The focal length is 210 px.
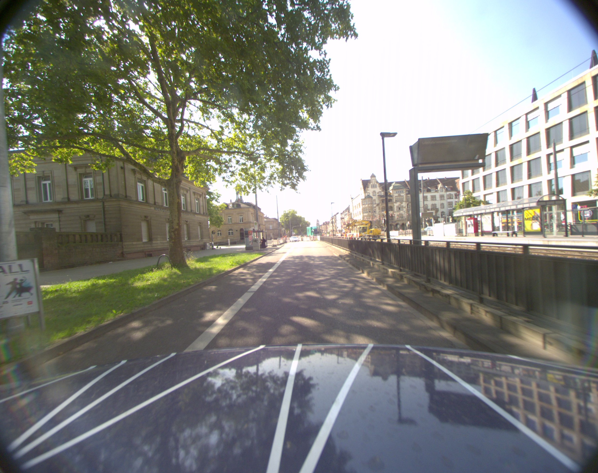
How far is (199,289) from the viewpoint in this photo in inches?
267

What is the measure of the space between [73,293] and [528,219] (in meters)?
27.5

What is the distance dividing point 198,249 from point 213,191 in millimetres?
18183

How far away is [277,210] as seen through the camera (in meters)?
60.7

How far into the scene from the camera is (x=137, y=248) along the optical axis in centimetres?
1906

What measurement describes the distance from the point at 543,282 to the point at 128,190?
24.6 m

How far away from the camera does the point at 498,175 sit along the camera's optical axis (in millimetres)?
38977

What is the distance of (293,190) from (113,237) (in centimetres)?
1535

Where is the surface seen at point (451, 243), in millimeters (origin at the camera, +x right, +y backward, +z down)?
(13738, -19035, 408)

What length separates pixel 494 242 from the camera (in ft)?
49.3

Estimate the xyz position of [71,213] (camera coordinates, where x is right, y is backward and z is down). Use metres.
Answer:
(-19.22, -17.63, -2.10)

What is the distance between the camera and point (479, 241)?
16280 mm

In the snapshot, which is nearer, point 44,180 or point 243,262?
point 243,262

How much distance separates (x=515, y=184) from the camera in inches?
1392

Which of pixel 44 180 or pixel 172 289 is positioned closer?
pixel 172 289

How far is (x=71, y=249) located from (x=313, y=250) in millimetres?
17768

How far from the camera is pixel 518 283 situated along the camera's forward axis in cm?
259

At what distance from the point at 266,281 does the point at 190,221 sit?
2457 cm

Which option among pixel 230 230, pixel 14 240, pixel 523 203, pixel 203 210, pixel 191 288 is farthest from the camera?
pixel 230 230

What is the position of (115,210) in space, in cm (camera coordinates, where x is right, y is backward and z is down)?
(-1537, -1747, -238)

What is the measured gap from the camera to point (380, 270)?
24.2 feet

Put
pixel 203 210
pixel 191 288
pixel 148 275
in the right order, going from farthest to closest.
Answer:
pixel 203 210 > pixel 148 275 > pixel 191 288

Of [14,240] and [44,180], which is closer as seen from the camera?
[14,240]
